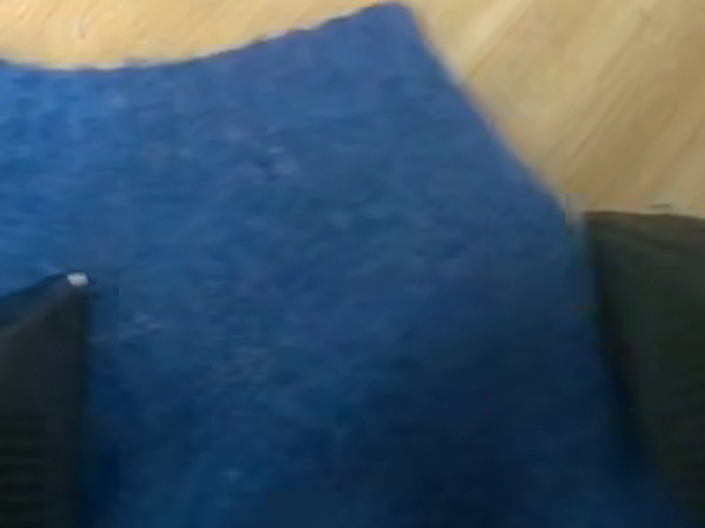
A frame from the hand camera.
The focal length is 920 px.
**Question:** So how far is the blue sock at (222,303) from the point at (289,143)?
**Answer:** Straight line: 0.9 in.

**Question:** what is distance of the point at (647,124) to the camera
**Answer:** I'd say 4.8 in.

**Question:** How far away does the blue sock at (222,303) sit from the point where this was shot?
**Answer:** 4.1 in from the camera.

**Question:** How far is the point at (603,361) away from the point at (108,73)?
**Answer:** Best guess: 2.8 in.

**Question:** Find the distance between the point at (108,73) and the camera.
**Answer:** Somewhere near 4.7 in.

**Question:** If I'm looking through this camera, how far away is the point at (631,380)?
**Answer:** I'd say 3.8 in.

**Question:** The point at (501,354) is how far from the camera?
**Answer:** I'd say 4.0 in.

